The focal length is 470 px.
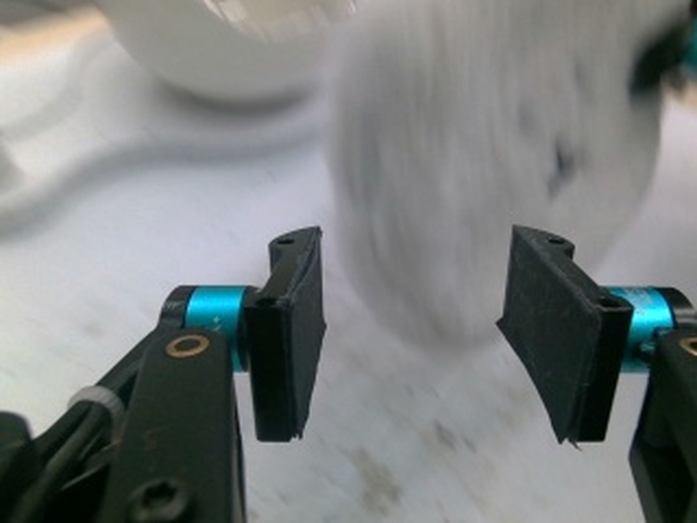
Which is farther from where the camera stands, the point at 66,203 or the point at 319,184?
the point at 319,184

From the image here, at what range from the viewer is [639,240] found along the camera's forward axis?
10.24 inches

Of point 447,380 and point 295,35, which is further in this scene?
point 295,35

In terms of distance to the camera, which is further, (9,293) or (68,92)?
(68,92)

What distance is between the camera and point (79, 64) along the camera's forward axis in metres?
0.283

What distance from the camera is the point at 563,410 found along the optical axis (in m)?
0.085

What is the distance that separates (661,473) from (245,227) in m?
0.191

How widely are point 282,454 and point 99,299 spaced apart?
96 millimetres

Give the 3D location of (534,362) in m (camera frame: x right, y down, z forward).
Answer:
(0.039, 0.021, 0.098)

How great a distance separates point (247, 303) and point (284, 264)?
1.5 centimetres

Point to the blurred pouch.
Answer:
(480,164)

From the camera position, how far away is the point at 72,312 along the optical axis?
185 mm

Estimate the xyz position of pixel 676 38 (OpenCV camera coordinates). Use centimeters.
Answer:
(11.3, -7.7, 15.5)

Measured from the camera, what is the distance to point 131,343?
0.179m

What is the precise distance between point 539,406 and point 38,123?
0.880ft

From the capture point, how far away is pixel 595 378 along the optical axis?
0.248ft

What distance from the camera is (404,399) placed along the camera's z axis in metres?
0.175

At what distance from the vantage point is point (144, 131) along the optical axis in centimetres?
24.6
